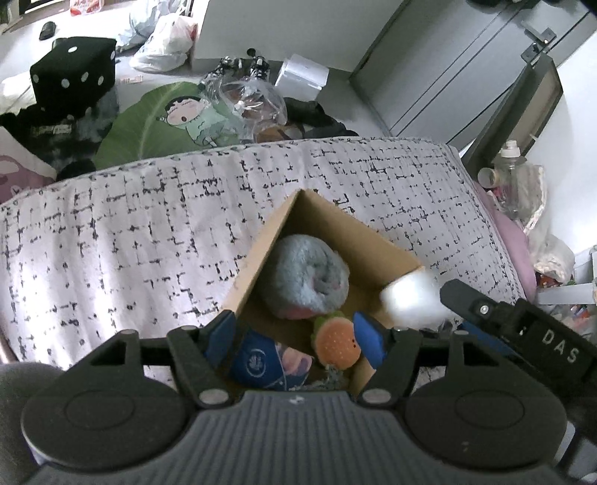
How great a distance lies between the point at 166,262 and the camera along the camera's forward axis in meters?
0.261

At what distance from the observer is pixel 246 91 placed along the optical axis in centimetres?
95.1

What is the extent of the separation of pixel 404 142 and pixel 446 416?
0.541 metres

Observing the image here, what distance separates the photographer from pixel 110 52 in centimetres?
64.2

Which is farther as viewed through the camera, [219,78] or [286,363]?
[219,78]

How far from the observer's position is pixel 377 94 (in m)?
1.280

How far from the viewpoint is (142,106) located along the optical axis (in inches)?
32.55

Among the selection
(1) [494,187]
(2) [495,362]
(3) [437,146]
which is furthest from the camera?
(1) [494,187]

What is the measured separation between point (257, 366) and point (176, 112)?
977 millimetres

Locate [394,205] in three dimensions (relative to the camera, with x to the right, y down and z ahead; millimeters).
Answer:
(156, -71, 417)

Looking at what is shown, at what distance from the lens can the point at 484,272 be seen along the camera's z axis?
0.442 m

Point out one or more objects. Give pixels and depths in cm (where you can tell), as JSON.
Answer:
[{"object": "green leaf cushion", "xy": [161, 123], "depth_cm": 83.0}, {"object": "white appliance", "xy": [302, 73], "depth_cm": 103.2}, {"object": "grey fluffy toy", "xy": [304, 278], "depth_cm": 22.2}, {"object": "brown cardboard box", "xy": [336, 224], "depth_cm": 26.5}, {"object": "orange burger plush", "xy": [338, 345], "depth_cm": 25.7}, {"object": "black dice cushion", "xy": [73, 77]}]

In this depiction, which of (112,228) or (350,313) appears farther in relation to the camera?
(350,313)

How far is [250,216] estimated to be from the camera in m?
0.318

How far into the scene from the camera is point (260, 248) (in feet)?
0.755

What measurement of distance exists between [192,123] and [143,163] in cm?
70.4

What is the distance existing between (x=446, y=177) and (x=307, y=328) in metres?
0.433

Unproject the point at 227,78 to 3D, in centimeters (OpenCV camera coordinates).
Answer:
(-25.8, -65.2, 89.3)
